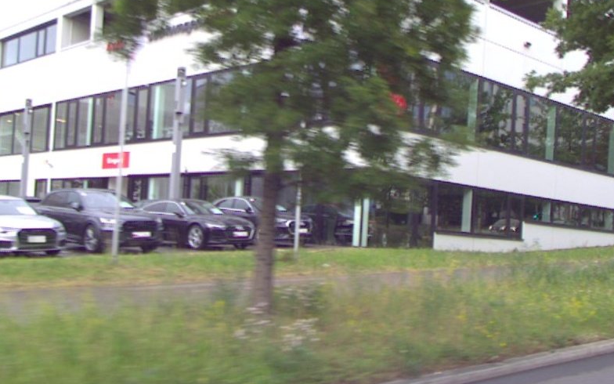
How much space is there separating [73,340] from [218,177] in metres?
2.53

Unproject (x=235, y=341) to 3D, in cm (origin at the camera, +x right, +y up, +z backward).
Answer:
(-69, -136, -731)

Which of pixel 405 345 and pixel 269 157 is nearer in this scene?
pixel 269 157

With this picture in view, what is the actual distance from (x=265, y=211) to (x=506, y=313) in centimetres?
399

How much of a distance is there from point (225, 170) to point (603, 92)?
507 inches

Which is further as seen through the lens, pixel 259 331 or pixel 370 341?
pixel 370 341

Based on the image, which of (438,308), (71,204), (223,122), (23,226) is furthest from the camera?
(71,204)

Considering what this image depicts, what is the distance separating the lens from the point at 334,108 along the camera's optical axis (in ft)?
24.2

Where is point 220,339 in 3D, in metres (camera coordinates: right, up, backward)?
(-0.84, -1.37, -7.41)

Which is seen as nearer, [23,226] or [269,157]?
[269,157]

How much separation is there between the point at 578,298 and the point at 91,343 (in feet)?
27.7

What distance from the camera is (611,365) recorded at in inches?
344

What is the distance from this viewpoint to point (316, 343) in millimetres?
7831

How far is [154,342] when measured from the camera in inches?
266

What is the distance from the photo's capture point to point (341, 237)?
1094 inches

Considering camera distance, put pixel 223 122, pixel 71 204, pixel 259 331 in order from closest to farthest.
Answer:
pixel 259 331 → pixel 223 122 → pixel 71 204

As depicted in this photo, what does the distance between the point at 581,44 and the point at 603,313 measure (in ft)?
34.0

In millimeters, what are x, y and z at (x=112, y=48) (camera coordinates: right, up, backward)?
(-2002, 1410, -7883)

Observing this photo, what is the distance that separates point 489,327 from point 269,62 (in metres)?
3.99

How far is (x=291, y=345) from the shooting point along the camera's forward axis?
7.73 m

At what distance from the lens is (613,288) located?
1278 cm

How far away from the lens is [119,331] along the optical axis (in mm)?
7132

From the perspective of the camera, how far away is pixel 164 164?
109ft
